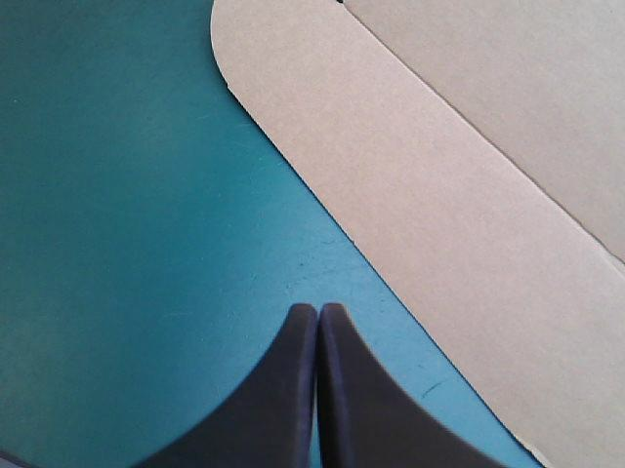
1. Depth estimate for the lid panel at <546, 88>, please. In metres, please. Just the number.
0.332
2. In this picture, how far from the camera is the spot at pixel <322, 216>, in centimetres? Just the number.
29.2
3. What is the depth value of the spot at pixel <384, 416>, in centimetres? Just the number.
7.3
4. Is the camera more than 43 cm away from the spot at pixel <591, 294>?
No.
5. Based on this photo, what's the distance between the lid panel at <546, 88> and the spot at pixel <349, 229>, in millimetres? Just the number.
173
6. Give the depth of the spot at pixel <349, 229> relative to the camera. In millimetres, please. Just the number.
289
